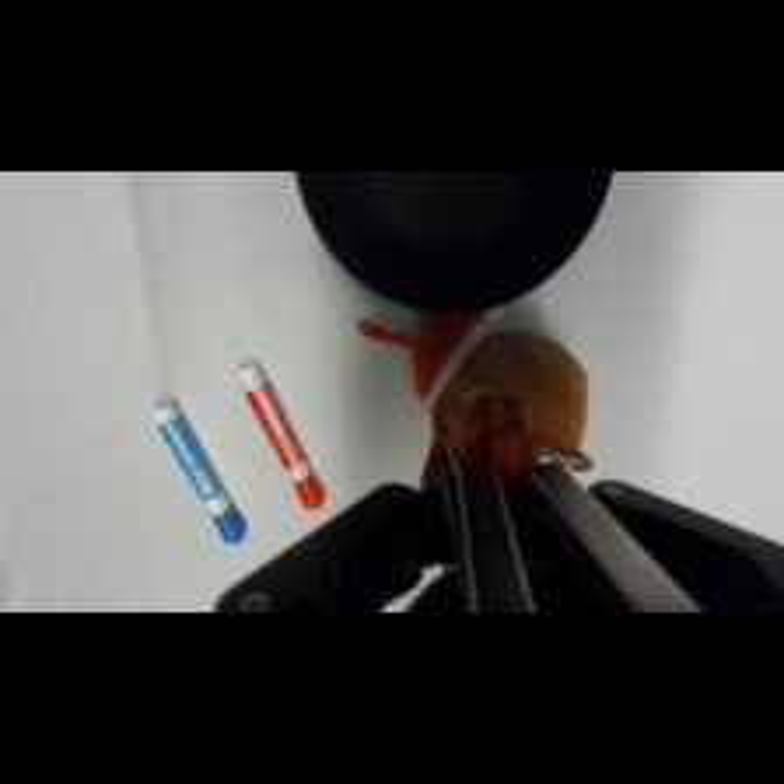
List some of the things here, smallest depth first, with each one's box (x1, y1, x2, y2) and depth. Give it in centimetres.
1. black bowl: [298, 172, 612, 315], 29.7 cm
2. red marker: [238, 364, 326, 511], 31.0 cm
3. blue marker: [154, 402, 245, 546], 31.8 cm

